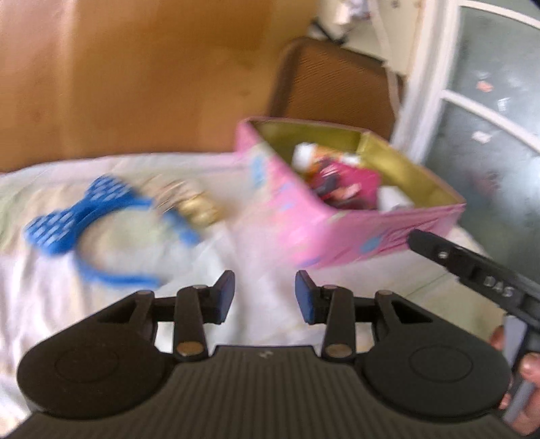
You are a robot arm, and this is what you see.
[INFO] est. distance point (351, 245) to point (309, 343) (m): 0.110
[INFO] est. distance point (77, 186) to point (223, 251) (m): 0.245
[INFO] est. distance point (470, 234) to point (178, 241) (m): 0.605
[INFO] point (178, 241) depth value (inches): 9.9
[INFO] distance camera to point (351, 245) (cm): 24.4
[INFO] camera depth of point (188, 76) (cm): 36.2
